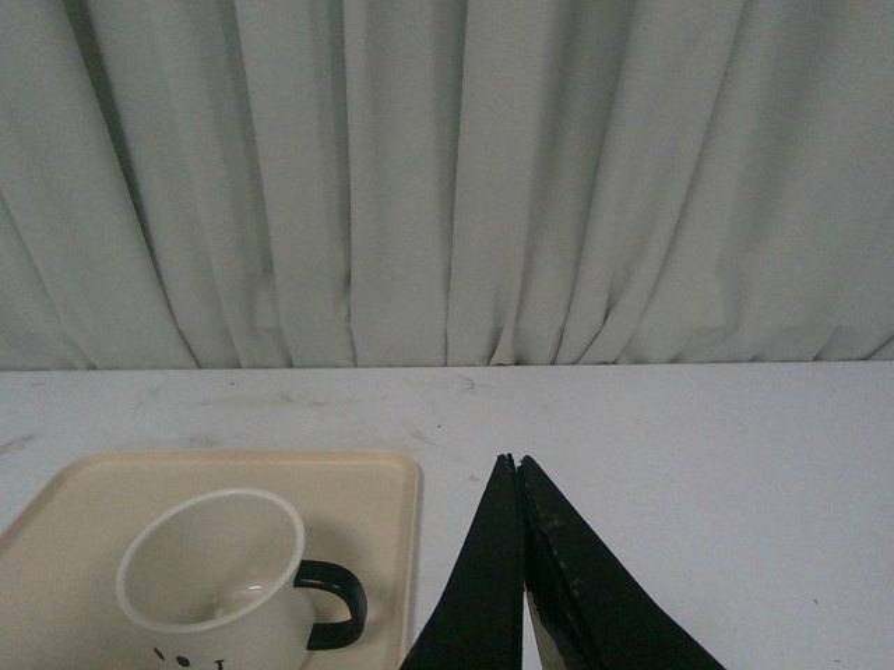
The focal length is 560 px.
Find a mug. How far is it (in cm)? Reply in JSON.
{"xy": [213, 575], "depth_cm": 34.7}
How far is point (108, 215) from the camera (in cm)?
49.5
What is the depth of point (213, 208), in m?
0.48
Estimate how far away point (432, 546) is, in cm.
40.7
